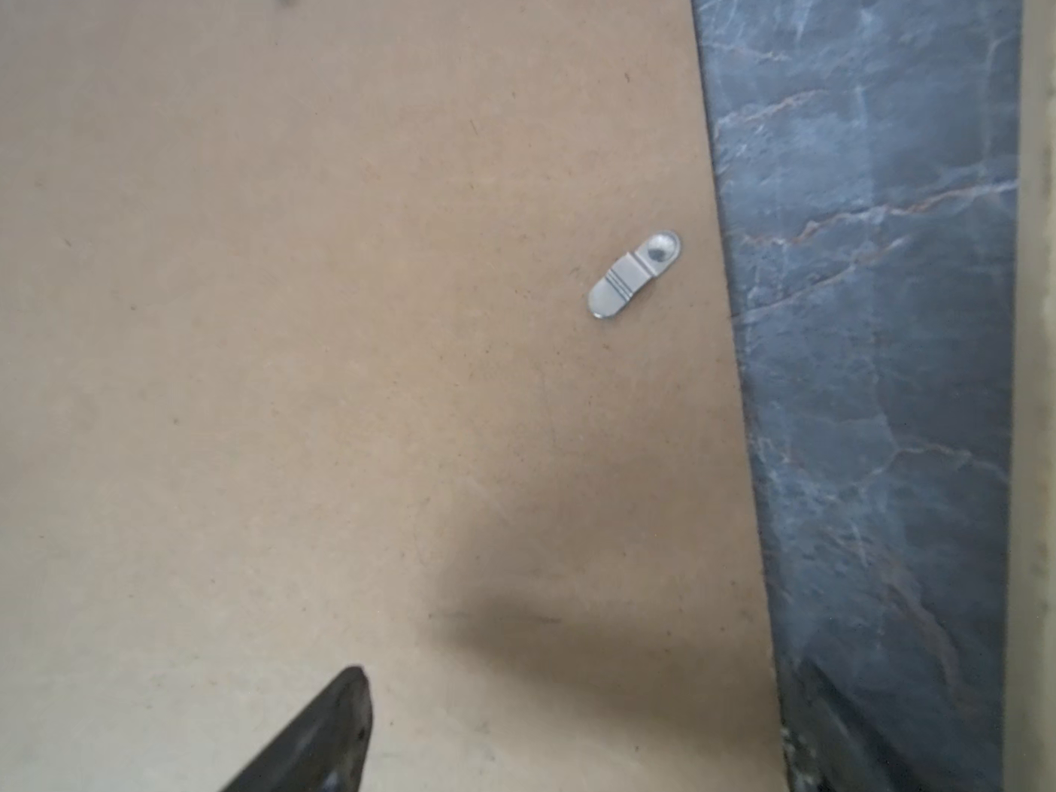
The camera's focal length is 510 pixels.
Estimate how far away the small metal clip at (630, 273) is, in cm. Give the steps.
Real span ≈ 2.4 cm
Endpoints: (590, 310), (675, 234)
Span in pixels = √((675 − 590)² + (310 − 234)²) = 114 px
Distance = focal length × real span ÷ span in pixels = 510 × 2.4 ÷ 114 = 10.7 cm
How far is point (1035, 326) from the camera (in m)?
0.079
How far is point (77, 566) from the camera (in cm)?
15.5
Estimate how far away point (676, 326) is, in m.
0.111
